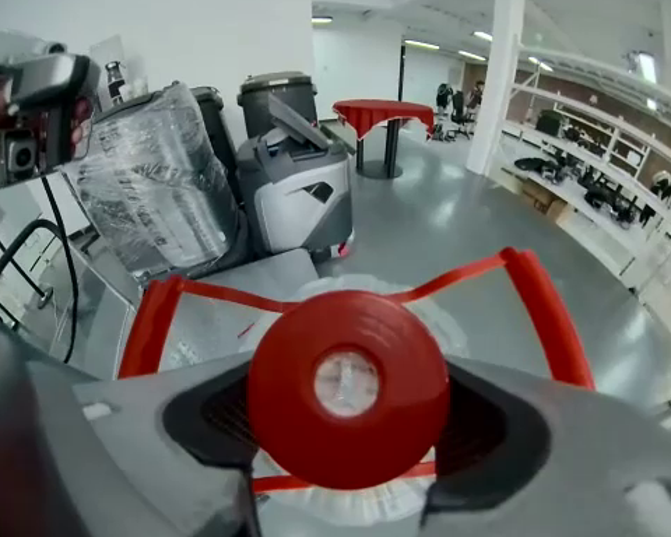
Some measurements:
Along the camera's viewing axis, the spot at <399, 414> is 0.07 m out.
Weighing the spot at <354, 65> against the spot at <355, 271> for camera distance, the nearer is the spot at <355, 271>.
The spot at <295, 428> sits 0.08 m from the camera.
Of the spot at <326, 98> and the spot at <548, 232>, the more distant from the viewpoint is the spot at <326, 98>.
The Euclidean distance from the spot at <281, 410> to the spot at <548, 232> measures 2.43 m.
